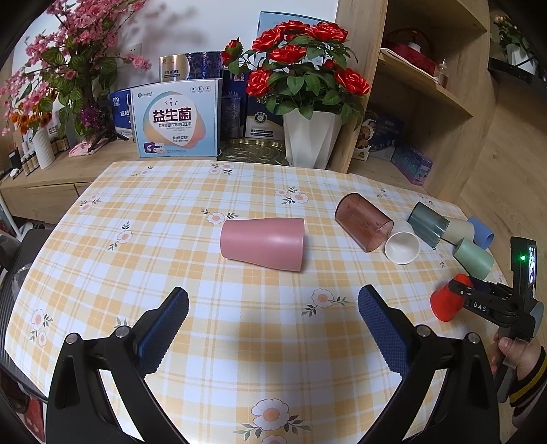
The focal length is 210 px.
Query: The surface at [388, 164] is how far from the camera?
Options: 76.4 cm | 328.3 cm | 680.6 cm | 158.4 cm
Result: 76.4 cm
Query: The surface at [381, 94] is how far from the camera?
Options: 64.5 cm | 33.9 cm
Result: 64.5 cm
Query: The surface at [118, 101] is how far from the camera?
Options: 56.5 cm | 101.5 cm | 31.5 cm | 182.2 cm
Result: 56.5 cm
